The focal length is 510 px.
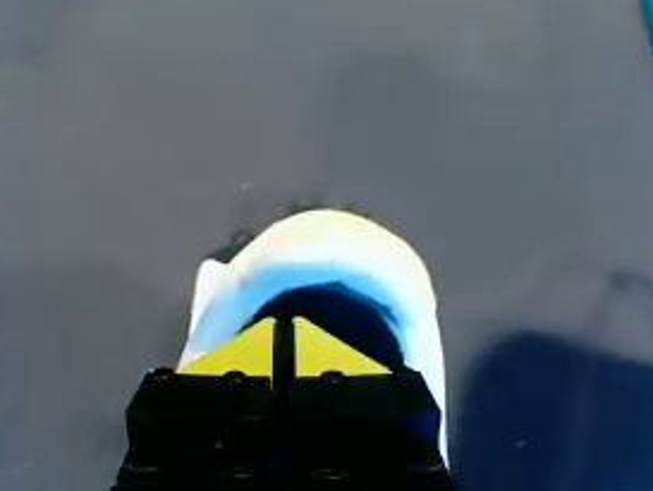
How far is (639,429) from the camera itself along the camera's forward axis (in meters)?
0.254

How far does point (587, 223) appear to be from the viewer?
0.274m

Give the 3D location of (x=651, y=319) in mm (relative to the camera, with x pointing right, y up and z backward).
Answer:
(204, -58, -270)

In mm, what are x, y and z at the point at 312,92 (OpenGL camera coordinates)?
(-7, 82, -261)

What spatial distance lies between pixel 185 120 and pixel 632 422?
0.315m

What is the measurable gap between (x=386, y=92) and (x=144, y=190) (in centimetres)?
14.0

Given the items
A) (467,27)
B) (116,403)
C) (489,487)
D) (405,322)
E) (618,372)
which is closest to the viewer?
(405,322)

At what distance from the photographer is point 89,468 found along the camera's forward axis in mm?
204

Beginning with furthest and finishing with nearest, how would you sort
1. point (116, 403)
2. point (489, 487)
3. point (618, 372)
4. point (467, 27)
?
point (467, 27)
point (618, 372)
point (489, 487)
point (116, 403)

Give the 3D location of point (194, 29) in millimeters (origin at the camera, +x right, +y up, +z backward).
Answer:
(-74, 120, -257)

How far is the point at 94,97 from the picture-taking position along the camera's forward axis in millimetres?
240

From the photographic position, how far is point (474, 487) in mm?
234

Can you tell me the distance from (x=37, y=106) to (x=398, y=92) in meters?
0.202

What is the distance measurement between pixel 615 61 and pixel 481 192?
0.168 metres

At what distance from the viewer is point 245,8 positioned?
266mm

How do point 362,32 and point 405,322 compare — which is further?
point 362,32

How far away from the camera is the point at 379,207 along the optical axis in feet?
0.834

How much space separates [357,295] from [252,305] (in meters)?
0.032

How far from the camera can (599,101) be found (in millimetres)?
296

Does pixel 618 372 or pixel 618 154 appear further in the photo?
pixel 618 154

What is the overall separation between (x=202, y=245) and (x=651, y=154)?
11.74 inches

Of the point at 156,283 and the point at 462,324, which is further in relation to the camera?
the point at 462,324

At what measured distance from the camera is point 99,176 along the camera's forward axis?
9.15 inches
